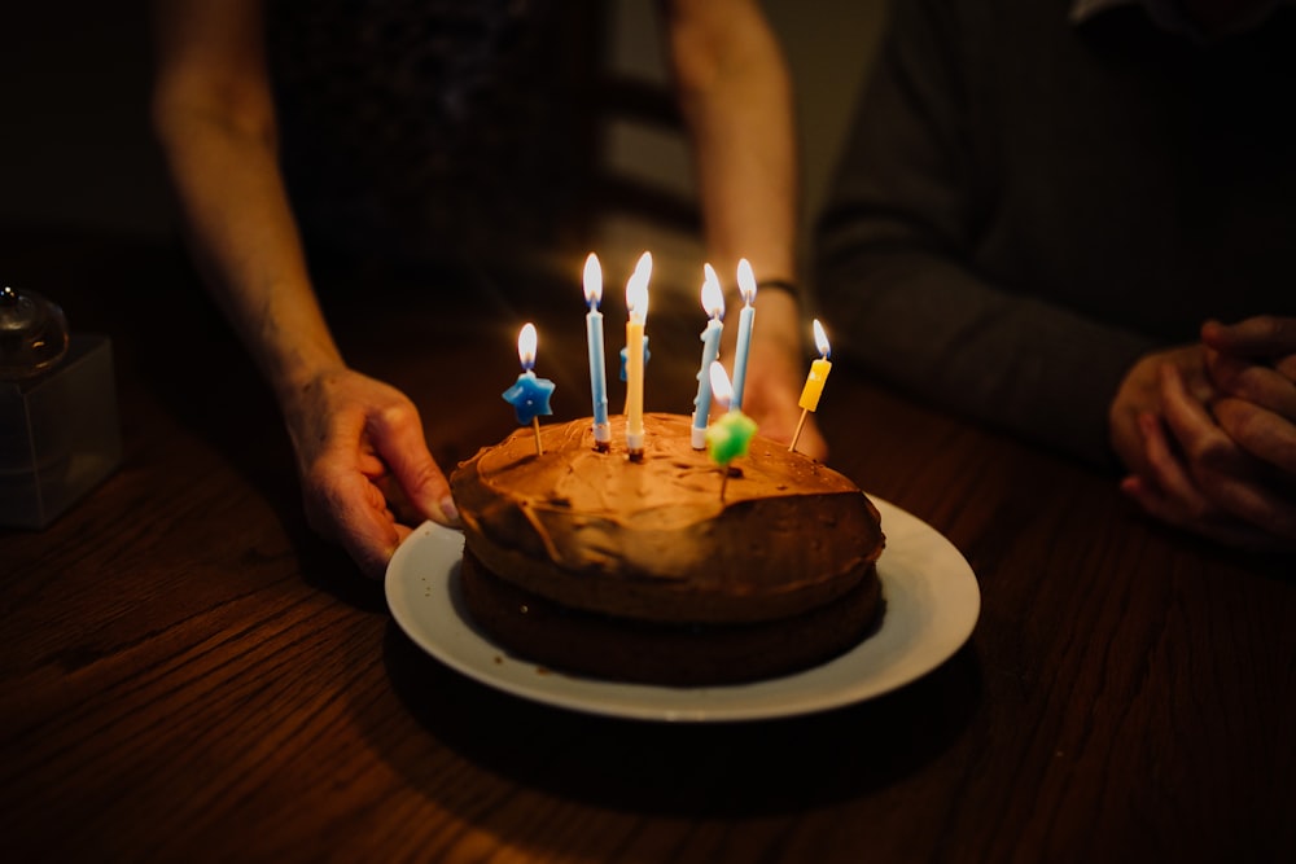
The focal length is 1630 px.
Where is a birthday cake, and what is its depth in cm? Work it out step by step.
Position in the image: (665, 553)
Edge pixels: (467, 534), (879, 584)
Apparent size = sqrt((879 - 467)^2 + (584 - 534)^2) = 415 px
Physical size ≈ 18.7 cm
Depth = focal length * physical size / apparent size = 1630 * 18.7 / 415 = 73.4 cm
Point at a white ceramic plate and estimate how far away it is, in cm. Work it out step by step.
Position in the image: (848, 678)
Edge pixels: (412, 636), (972, 626)
Apparent size = sqrt((972 - 412)^2 + (636 - 626)^2) = 560 px
Physical size ≈ 25.8 cm
Depth = focal length * physical size / apparent size = 1630 * 25.8 / 560 = 75.1 cm
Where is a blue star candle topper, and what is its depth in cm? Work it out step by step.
Position in the image: (529, 386)
Edge pixels: (525, 324), (537, 455)
Apparent size = sqrt((537 - 525)^2 + (455 - 324)^2) = 132 px
Physical size ≈ 6.4 cm
Depth = focal length * physical size / apparent size = 1630 * 6.4 / 132 = 79.0 cm
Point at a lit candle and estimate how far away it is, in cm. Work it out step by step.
Position in the image: (634, 354)
Edge pixels: (631, 457), (644, 253)
Apparent size = sqrt((644 - 631)^2 + (457 - 253)^2) = 204 px
Physical size ≈ 9.8 cm
Depth = focal length * physical size / apparent size = 1630 * 9.8 / 204 = 78.3 cm
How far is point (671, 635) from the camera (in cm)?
72.0
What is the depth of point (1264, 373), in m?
0.930
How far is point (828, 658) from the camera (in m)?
0.748
